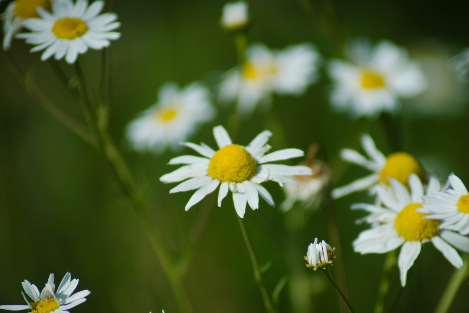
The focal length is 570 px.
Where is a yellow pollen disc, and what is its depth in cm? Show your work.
Position in the image: (232, 164)
Opposite edges: (209, 164), (257, 165)
Size in the image = √((257 - 209)² + (165 - 164)²) = 48 px
Actual size ≈ 1.1 cm
Distance = focal length · actual size / size in the image = 570 · 1.1 / 48 = 13.1 cm
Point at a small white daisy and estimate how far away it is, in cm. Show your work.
Position in the image: (233, 170)
Opposite edges: (159, 178), (311, 169)
Size in the image = √((311 - 159)² + (178 - 169)²) = 152 px
Actual size ≈ 3.4 cm
Distance = focal length · actual size / size in the image = 570 · 3.4 / 152 = 12.8 cm
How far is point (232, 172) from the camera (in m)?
0.126
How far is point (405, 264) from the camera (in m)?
0.123
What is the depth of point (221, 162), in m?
0.127
